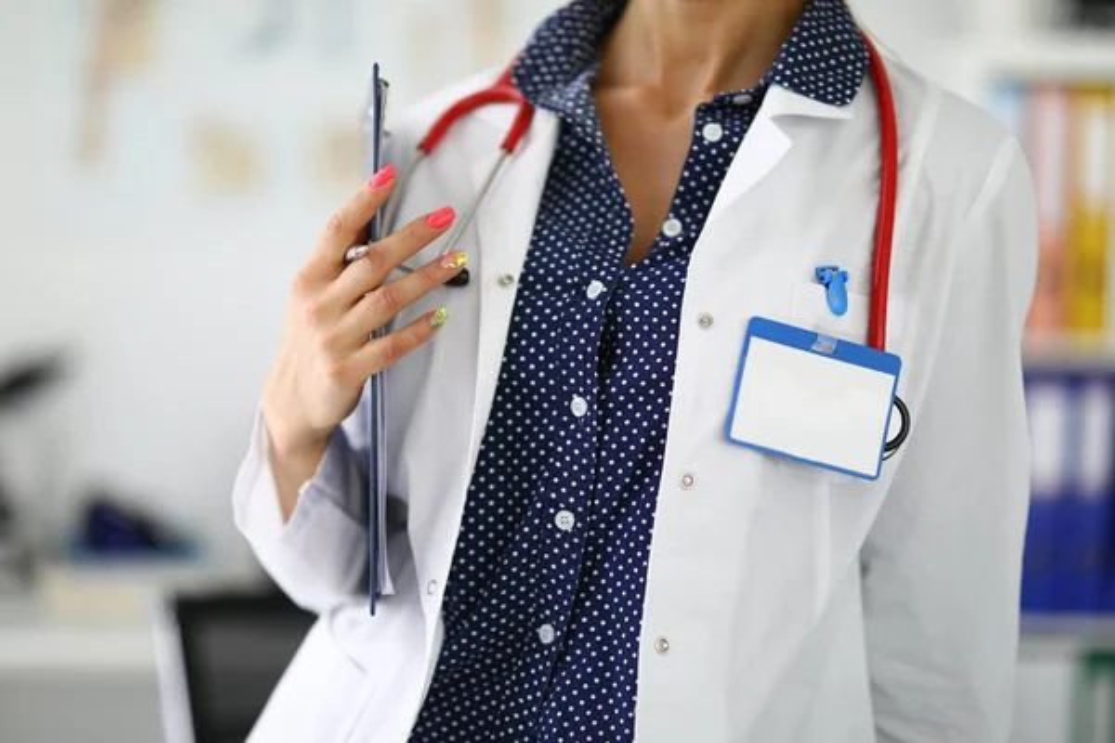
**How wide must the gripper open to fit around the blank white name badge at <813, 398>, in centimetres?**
approx. 10.5 cm

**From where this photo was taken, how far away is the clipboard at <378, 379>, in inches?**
approx. 49.8 in

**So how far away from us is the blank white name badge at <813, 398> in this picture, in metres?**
approx. 1.252 m

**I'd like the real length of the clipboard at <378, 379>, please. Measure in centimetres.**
approx. 36.6 cm

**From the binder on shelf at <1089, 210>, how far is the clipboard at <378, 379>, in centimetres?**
approx. 99.8 cm

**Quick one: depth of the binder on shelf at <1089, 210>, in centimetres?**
approx. 198.1 cm

